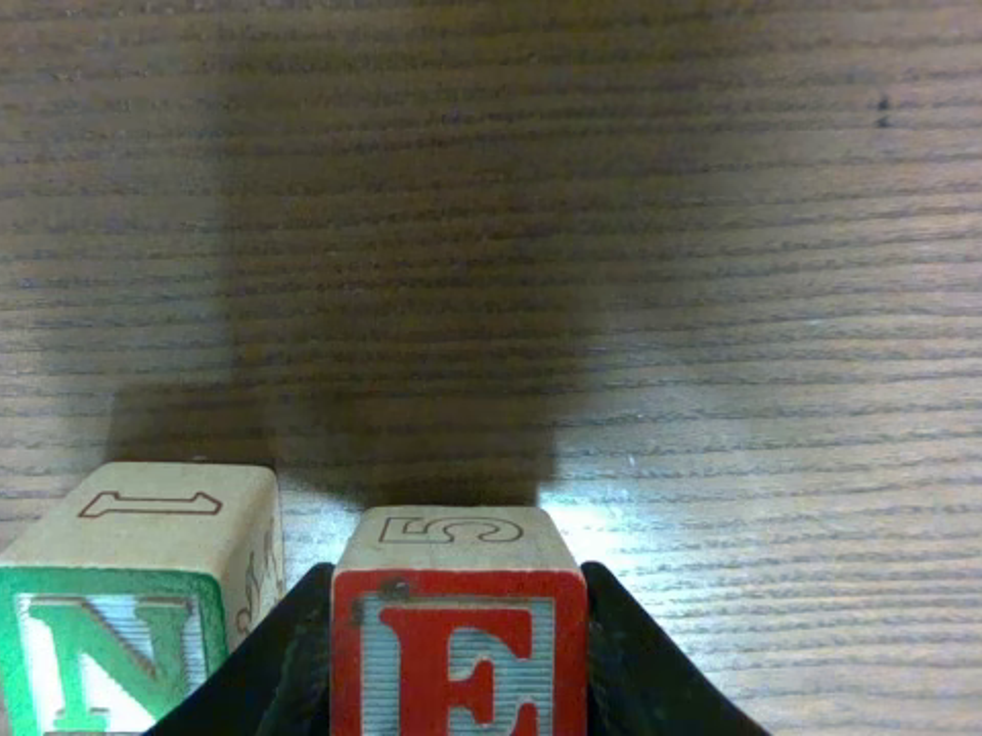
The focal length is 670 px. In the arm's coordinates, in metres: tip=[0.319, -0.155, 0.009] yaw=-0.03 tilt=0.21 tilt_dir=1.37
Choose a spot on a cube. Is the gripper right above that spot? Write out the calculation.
Cube: at (457, 579)
Where the gripper would land: (440, 603)
Offset right in the image ≈ 0.001 m
Offset up in the image ≈ 0.014 m
Image right, in the arm's axes = (cos(yaw), sin(yaw)) = (cos(-0.03), sin(-0.03)) = (1.000, -0.030)
Image up, in the arm's axes = (-sin(yaw), cos(yaw)) = (0.030, 1.000)
Move = offset right × image right + offset up × image up = 0.001 × (1.000, -0.030) + 0.014 × (0.030, 1.000) = (0.001, 0.014) m
Target = tip + move = (0.319, -0.155) + (0.001, 0.014) = (0.320, -0.141) m
Length of the move = √(0.001² + 0.014²) = 0.014 m
Lined up (within 0.02 m)? 0.014 < 0.02, so yes
